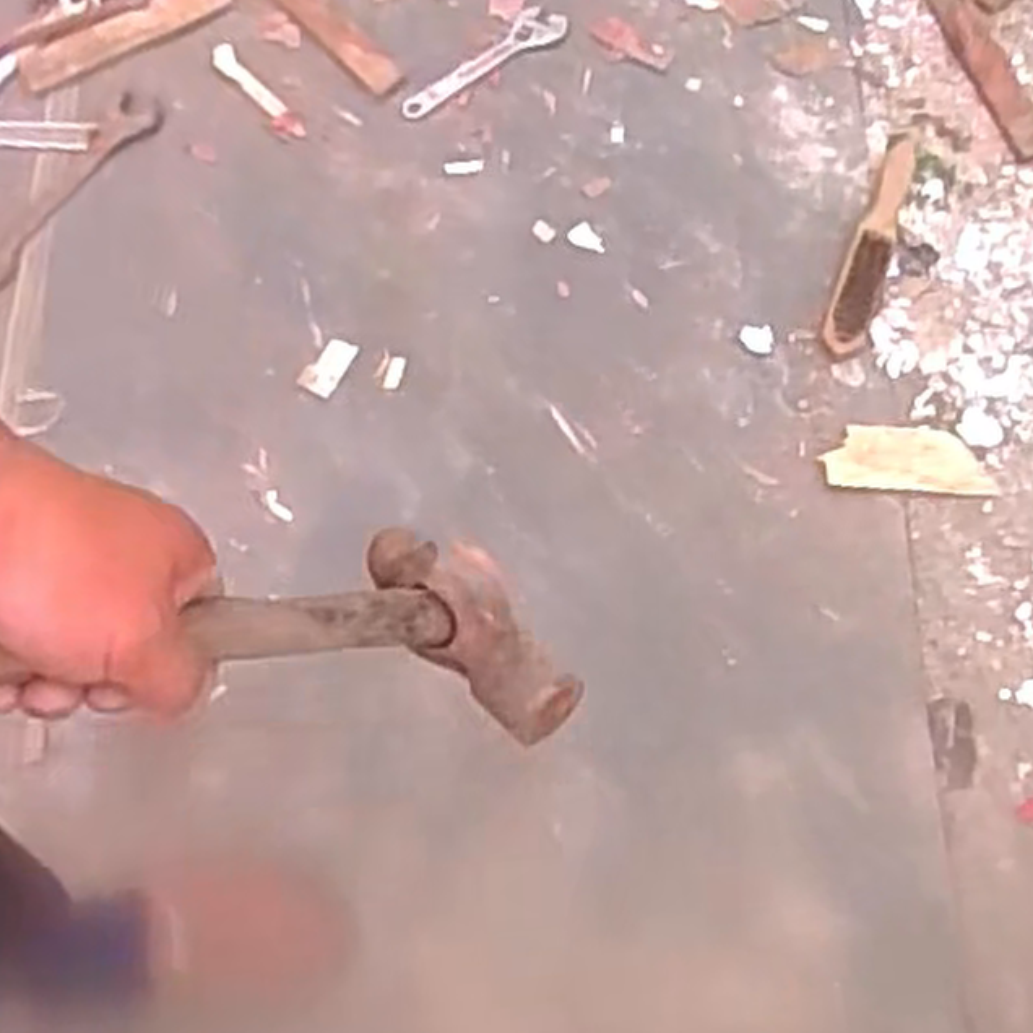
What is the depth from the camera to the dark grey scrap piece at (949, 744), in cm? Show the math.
Edge pixels: (948, 698), (960, 791)
Real size parallel to the image plane ≈ 7.8 cm
Apparent size = √((960 - 948)² + (791 - 698)²) = 94 px
Focal length ≈ 1290 px
Depth = focal length × real size / apparent size = 1290 × 7.8 / 94 = 107.0 cm
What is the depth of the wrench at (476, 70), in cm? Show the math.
Edge pixels: (400, 109), (566, 18)
Real size parallel to the image plane ≈ 19.6 cm
Apparent size = √((566 - 400)² + (109 - 18)²) = 189 px
Depth = focal length × real size / apparent size = 1290 × 19.6 / 189 = 133.8 cm
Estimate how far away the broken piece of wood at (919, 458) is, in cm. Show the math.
Edge pixels: (819, 465), (990, 475)
Real size parallel to the image plane ≈ 15.5 cm
Apparent size = √((990 - 819)² + (475 - 465)²) = 171 px
Depth = focal length × real size / apparent size = 1290 × 15.5 / 171 = 116.9 cm
